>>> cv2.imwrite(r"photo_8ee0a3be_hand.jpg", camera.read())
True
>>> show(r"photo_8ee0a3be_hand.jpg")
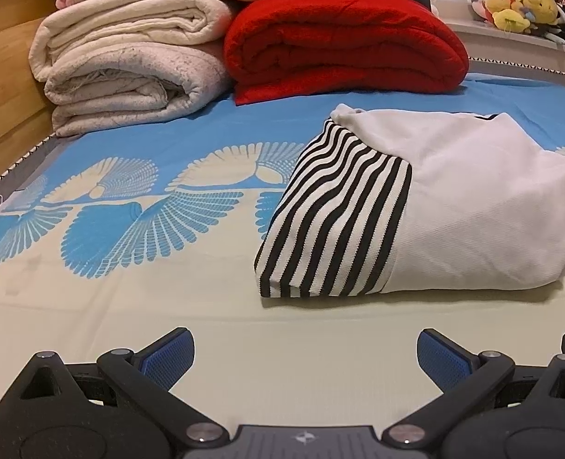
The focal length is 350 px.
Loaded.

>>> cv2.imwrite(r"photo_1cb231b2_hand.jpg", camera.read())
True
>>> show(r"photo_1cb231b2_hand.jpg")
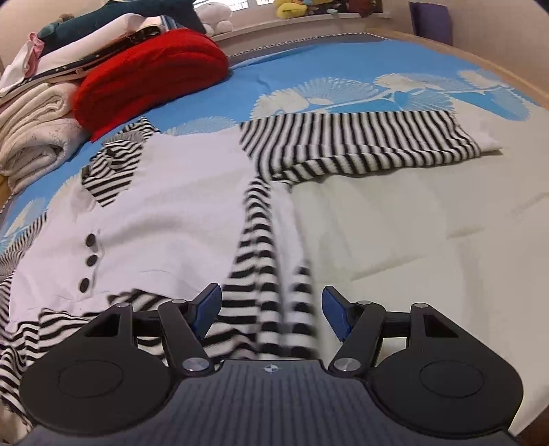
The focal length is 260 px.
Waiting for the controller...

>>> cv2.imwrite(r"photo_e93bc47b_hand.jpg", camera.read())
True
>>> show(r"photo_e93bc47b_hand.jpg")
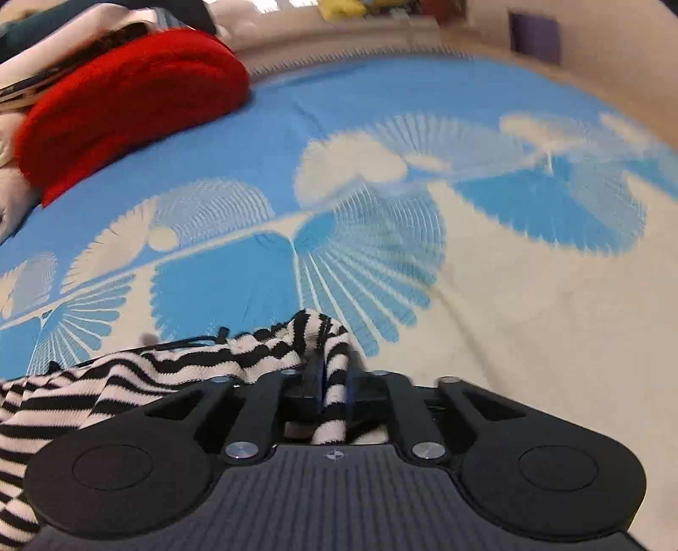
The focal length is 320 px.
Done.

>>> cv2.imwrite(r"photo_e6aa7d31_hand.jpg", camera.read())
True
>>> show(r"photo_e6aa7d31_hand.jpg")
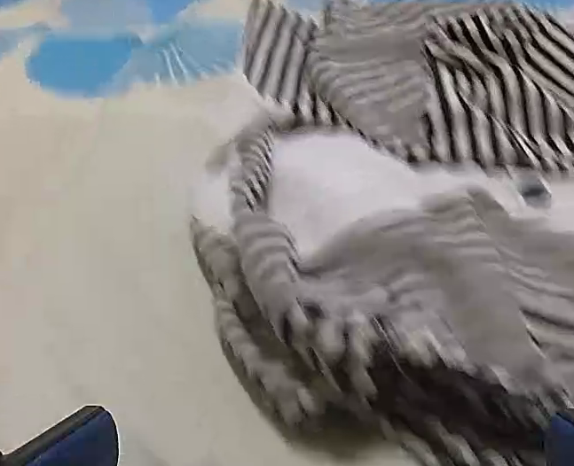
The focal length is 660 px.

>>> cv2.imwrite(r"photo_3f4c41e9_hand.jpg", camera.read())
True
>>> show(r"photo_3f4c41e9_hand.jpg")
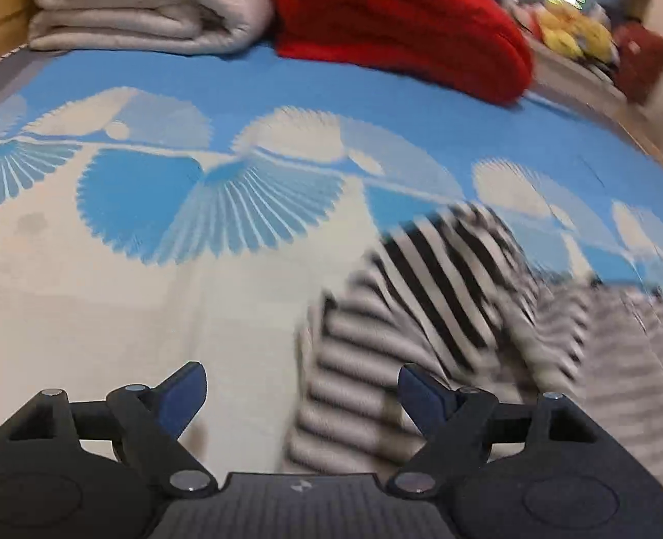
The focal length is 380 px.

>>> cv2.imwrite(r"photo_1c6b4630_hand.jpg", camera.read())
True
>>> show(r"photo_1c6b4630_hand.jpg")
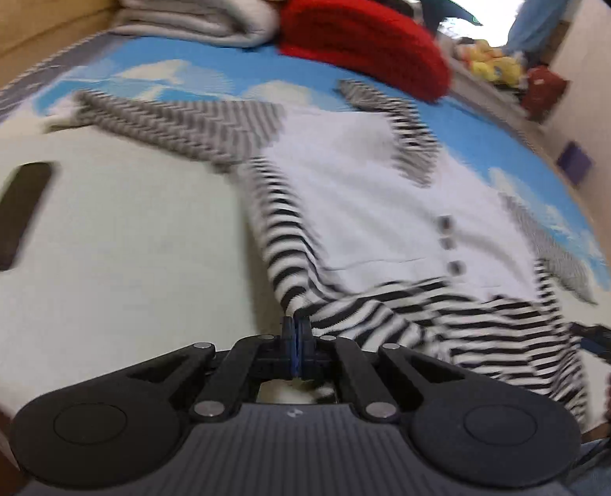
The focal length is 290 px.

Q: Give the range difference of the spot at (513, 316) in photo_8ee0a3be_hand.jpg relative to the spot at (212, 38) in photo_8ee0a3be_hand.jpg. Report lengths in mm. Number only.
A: -517
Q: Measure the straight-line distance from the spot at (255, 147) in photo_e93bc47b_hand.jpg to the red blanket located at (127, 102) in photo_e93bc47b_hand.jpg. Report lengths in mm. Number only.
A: 348
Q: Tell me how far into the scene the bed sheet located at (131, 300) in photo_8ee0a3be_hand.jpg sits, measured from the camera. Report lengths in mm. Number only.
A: 322
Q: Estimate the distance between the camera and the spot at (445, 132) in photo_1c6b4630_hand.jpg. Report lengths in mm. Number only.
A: 630
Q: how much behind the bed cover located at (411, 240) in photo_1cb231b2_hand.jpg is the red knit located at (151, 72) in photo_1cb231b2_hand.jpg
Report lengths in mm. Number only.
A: 447
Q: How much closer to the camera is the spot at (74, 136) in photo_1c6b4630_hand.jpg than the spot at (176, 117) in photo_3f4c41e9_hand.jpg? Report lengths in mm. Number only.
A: 149
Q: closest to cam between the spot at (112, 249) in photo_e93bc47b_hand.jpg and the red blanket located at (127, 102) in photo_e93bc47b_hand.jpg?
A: spot at (112, 249) in photo_e93bc47b_hand.jpg
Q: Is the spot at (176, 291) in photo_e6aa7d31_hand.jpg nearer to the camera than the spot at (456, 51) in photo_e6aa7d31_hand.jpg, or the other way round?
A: spot at (176, 291) in photo_e6aa7d31_hand.jpg
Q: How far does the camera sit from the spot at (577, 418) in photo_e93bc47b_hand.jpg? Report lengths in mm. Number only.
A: 133
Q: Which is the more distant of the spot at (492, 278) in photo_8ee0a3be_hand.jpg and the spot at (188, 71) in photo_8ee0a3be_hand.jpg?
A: spot at (188, 71) in photo_8ee0a3be_hand.jpg
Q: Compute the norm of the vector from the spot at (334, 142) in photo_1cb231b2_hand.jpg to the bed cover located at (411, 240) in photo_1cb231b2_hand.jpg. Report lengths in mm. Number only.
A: 174
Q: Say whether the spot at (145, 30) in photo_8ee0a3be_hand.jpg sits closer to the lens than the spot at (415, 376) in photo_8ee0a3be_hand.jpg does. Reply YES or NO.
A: NO.
